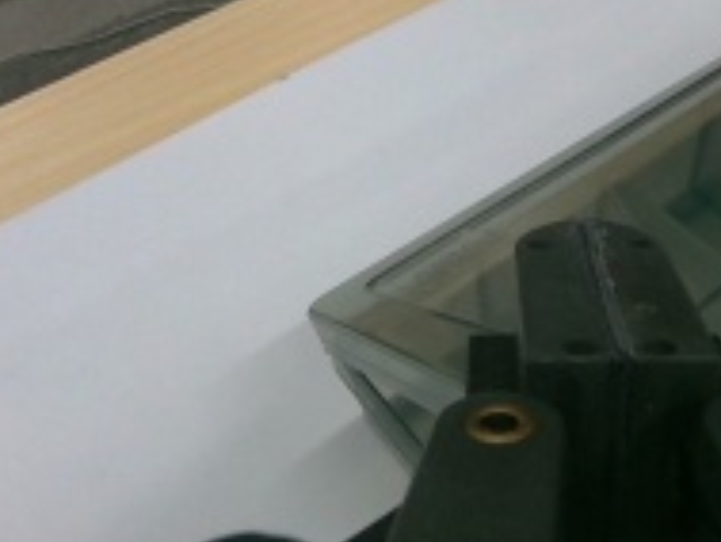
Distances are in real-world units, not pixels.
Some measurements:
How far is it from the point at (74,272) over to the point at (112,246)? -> They're about 0.6 inches apart.
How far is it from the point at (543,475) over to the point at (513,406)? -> They're about 0.4 inches apart.
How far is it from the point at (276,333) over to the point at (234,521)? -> They're about 2.4 inches apart.
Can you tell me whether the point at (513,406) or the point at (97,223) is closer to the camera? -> The point at (513,406) is closer.
